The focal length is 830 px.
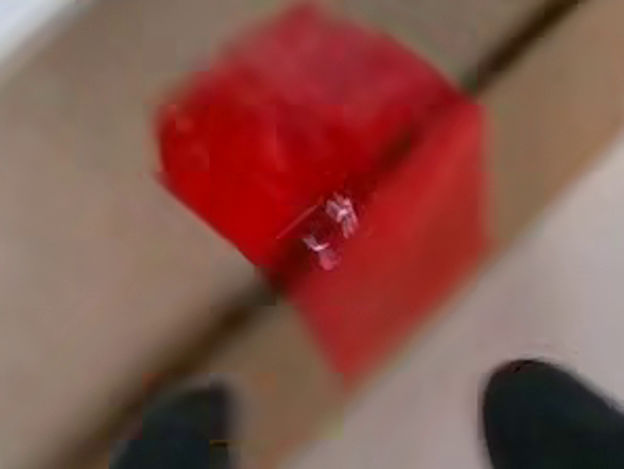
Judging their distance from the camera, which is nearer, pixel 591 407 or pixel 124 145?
pixel 591 407

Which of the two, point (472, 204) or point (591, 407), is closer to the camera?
point (591, 407)

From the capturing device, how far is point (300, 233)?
0.437ft

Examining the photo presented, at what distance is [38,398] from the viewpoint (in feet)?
0.43

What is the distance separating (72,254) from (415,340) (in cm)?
7.5

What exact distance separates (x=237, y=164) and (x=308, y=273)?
0.02m

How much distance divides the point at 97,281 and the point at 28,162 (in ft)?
0.12

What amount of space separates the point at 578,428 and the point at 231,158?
8.3 centimetres

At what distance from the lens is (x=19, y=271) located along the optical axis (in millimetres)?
148

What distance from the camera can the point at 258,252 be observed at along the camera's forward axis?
0.437 ft

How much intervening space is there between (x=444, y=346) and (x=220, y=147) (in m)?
0.07

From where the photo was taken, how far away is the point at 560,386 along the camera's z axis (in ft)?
0.28

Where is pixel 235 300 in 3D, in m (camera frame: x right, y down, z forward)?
(-0.012, 0.010, 0.131)

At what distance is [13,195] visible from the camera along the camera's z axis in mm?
158

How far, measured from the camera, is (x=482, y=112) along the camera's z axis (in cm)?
14.6

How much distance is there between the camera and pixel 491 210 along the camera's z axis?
168 mm

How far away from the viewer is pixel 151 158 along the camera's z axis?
151 mm

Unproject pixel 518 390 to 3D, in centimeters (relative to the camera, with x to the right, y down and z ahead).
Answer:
(2.2, 1.7, 8.8)

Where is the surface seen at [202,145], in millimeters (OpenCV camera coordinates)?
(-19, -15, 145)

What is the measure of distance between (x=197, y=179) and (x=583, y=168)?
0.297 feet
